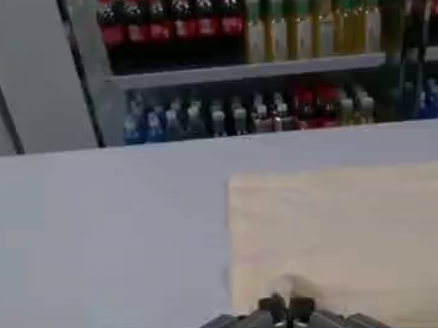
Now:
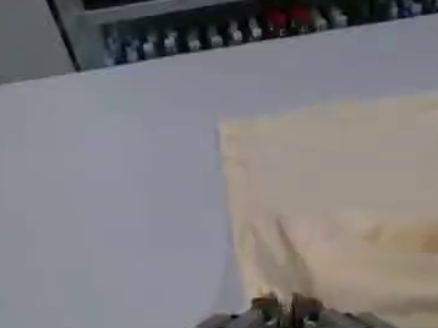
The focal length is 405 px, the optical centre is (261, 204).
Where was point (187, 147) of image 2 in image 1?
[214, 259]
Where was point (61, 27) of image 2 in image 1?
[86, 89]
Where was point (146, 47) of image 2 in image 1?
[168, 114]
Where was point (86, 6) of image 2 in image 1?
[114, 71]
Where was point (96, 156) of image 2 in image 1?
[102, 259]
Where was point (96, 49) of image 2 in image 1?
[118, 113]
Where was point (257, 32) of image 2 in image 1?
[282, 107]
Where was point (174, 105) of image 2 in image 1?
[199, 199]
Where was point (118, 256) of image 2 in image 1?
out of view
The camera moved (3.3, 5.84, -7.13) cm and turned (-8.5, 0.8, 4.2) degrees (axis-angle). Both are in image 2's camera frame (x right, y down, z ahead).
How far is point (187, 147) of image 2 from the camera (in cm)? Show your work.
Match in image 1: (214, 259)
Lens distortion: small
Without the rotation = (214, 259) rotated by (8.5, -0.8, -4.2) degrees = (211, 202)
Parallax in y = 202 - 147 = 55 px
Pixels from centre = 202 - 204 = -2 px
Depth = (focal length · move down - pixels from centre · move ahead) / parallax = (405 · 5.84 - (-2) · (-7.13)) / 55 = (2365.2 - 14.26) / 55 = 2350.94 / 55 = 42.7 cm
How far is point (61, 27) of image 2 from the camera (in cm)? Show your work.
Match in image 1: (86, 89)
Lens distortion: small
Without the rotation = (86, 89) rotated by (8.5, -0.8, -4.2) degrees = (59, 34)
Parallax in y = 34 - 27 = 7 px, too small to triangulate
Depth ≈ 115.5 cm
